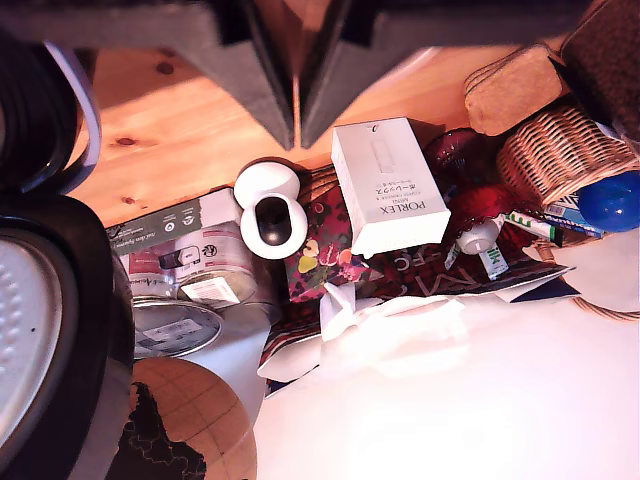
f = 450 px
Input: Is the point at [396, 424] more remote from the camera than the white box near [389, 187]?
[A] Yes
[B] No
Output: [A]
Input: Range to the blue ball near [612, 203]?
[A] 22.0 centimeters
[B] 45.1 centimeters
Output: [B]
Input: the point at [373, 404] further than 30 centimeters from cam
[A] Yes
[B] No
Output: [A]
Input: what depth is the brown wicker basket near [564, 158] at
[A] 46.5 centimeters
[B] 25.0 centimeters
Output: [A]
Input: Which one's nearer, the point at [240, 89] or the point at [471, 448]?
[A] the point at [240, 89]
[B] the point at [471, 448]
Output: [A]
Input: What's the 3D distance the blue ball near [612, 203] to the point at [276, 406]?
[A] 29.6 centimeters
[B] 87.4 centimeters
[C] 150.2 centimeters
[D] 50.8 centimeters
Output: [D]
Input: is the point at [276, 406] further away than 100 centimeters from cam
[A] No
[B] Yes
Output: [A]
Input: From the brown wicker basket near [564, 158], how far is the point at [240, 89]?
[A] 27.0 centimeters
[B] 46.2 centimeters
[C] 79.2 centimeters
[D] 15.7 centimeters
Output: [B]
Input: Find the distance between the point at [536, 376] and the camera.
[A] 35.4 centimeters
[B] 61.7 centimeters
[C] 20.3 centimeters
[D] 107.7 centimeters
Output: [B]
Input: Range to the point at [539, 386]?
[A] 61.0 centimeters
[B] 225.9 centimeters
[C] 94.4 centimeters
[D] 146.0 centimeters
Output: [A]
